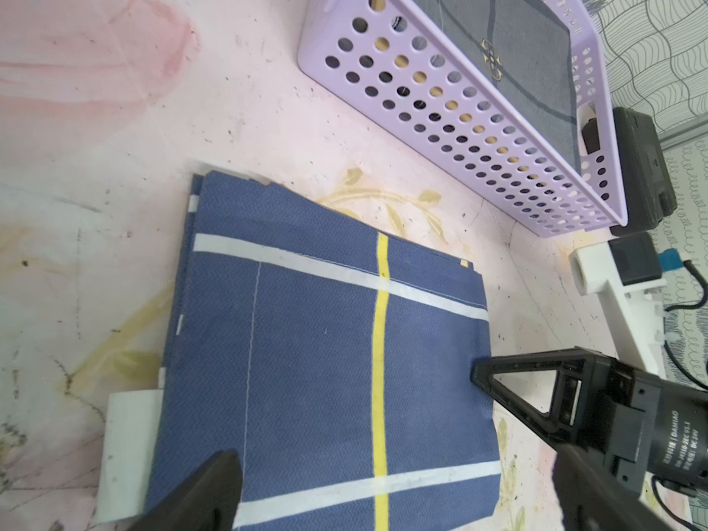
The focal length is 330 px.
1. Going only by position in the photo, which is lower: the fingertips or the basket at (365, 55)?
The fingertips.
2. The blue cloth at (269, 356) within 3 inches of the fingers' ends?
no
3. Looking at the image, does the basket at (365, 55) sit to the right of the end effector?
no
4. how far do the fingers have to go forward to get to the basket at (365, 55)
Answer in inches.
6.8 inches.
